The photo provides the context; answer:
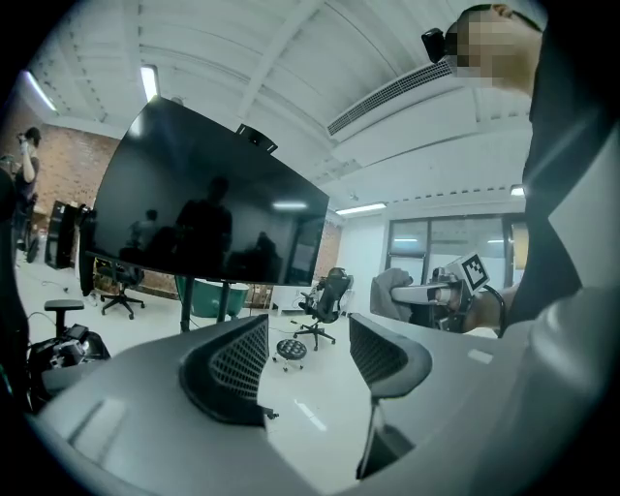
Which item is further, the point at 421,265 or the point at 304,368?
the point at 421,265

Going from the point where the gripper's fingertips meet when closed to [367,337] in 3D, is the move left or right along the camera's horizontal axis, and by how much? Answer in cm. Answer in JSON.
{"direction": "right", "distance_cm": 2.5}

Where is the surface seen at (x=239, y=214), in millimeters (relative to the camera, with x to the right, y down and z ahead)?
(-342, -156, 659)

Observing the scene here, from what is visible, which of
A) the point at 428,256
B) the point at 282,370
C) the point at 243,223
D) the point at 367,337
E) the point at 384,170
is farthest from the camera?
the point at 428,256

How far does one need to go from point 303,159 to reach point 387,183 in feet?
5.488

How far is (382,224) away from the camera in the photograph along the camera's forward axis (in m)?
3.574

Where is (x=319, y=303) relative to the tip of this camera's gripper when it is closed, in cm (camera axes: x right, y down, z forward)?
(11.5, 75.2, 187.7)

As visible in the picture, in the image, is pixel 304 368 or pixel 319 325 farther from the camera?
pixel 319 325

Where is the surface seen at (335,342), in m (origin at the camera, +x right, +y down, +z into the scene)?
(0.408, 1.555, 2.113)

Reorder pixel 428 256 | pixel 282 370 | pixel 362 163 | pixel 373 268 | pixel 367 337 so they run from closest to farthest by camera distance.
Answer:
pixel 367 337 → pixel 282 370 → pixel 362 163 → pixel 428 256 → pixel 373 268

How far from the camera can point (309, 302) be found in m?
2.106

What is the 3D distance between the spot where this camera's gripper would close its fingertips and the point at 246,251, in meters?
0.677

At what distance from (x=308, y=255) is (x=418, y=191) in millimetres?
2968

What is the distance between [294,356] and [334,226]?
3567 millimetres

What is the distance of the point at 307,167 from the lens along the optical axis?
101.39 inches

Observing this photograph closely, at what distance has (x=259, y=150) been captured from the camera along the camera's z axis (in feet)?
2.246

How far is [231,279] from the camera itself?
2.130 feet

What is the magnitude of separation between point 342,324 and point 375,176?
3.130 m

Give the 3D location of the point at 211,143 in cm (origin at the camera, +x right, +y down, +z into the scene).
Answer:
(-45.3, -47.3, 51.3)

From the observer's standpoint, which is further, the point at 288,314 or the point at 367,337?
the point at 288,314

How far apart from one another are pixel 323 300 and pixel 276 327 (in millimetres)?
998

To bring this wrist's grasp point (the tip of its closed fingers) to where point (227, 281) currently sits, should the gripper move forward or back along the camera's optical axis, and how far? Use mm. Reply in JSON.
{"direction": "forward", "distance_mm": 527}

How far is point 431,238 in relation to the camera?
276.6 centimetres

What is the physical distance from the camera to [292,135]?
1863 mm

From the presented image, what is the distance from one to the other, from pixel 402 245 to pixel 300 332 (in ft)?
9.779

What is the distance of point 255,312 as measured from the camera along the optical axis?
2.664 metres

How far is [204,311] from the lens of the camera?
1849 millimetres
